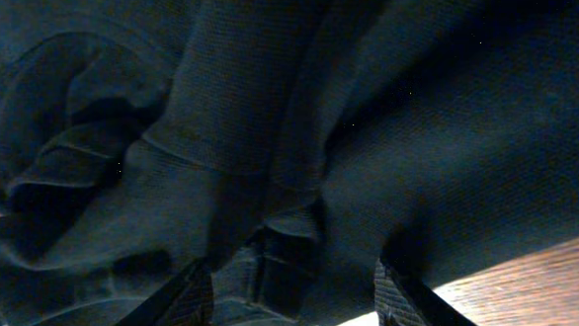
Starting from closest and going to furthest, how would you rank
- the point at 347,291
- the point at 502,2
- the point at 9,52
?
1. the point at 502,2
2. the point at 347,291
3. the point at 9,52

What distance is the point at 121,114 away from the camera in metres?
0.12

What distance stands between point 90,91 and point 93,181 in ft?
0.11

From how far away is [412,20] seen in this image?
2.64 inches

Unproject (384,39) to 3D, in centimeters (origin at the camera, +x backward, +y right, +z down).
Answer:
(-7.0, 2.1, -2.8)

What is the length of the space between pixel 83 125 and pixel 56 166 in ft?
0.06

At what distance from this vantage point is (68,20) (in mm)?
118

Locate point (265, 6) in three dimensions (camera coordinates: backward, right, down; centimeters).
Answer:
(-7.2, -0.5, -3.5)

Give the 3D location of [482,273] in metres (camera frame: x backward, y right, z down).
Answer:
(-0.085, 0.052, 0.030)

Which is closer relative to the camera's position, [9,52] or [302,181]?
[302,181]

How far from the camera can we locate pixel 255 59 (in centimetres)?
7.9

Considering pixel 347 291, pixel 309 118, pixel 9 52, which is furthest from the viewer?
pixel 9 52

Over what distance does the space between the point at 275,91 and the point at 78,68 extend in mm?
92

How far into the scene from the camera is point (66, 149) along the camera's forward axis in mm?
121

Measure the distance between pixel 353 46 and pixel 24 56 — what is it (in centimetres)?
14.6

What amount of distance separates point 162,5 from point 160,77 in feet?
0.07

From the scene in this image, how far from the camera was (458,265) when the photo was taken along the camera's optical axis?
8.3 cm

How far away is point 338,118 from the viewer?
0.08 m

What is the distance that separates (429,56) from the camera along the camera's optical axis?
0.07 metres

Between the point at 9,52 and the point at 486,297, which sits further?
the point at 9,52

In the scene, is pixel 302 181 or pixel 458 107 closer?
pixel 458 107

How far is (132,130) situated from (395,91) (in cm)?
9.2

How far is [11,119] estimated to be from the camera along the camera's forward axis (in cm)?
14.6
